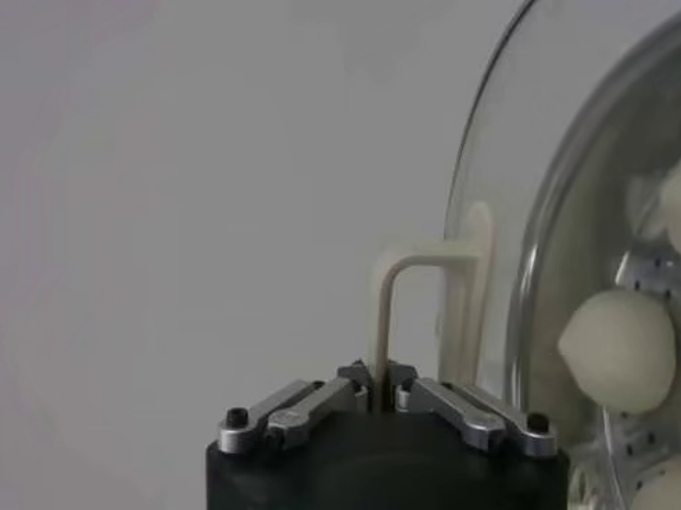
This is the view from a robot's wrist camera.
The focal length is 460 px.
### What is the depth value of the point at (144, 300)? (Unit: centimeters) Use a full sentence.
The camera is separated from the point at (144, 300) by 53.8 cm.

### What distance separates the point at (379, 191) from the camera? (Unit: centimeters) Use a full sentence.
Measured from the camera, the point at (379, 191) is 50.9 cm away.

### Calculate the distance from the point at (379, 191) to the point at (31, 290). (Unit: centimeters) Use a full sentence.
The real-world distance between the point at (379, 191) and the point at (31, 290) is approximately 41.8 cm.

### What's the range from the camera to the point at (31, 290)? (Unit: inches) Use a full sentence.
From the viewpoint of this photo, the point at (31, 290) is 21.2 in away.

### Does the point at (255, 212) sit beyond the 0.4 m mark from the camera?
yes

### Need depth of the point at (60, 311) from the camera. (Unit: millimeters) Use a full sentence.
From where the picture was taken, the point at (60, 311) is about 542 mm away.

